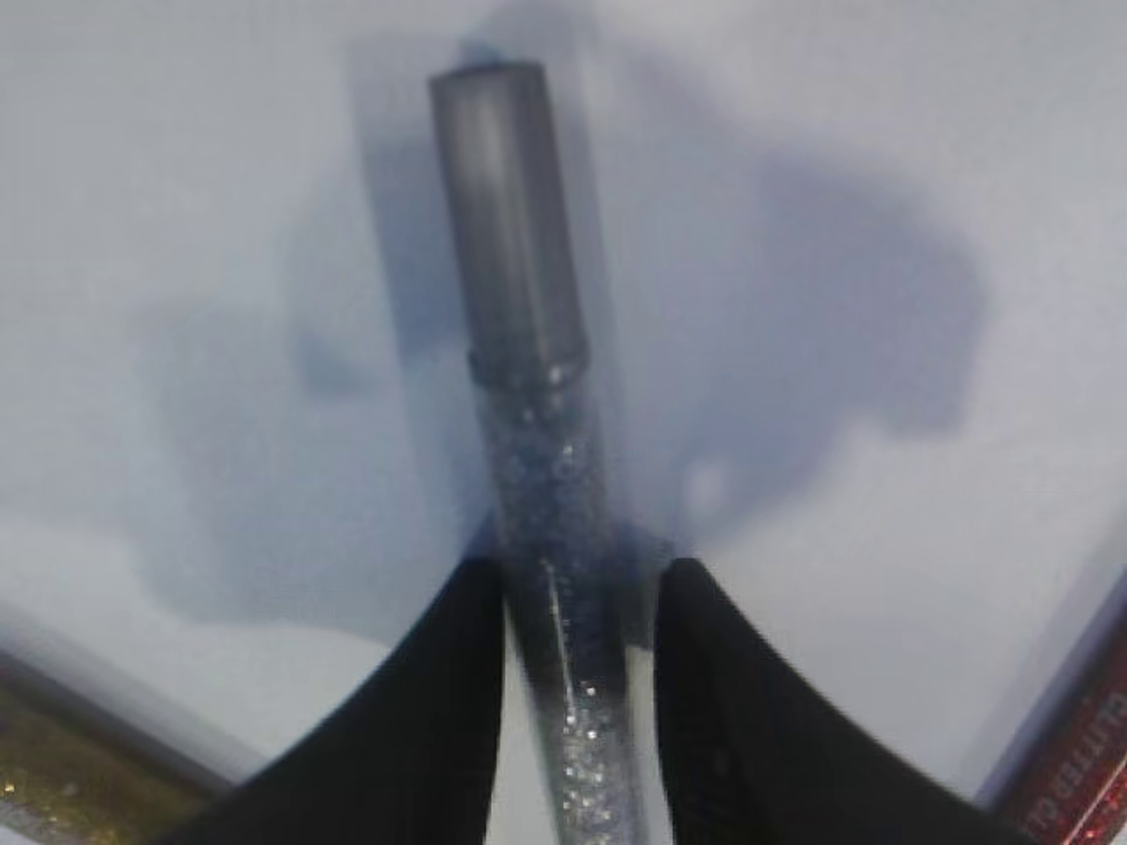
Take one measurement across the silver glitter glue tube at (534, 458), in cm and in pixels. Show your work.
Actual size ≈ 1.3 cm
Edge pixels: (492, 465), (600, 449)
Size in pixels = sqrt((600 - 492)^2 + (465 - 449)^2) = 109 px
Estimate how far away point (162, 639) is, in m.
0.116
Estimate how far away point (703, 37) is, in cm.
9.0
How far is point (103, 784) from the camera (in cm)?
11.5
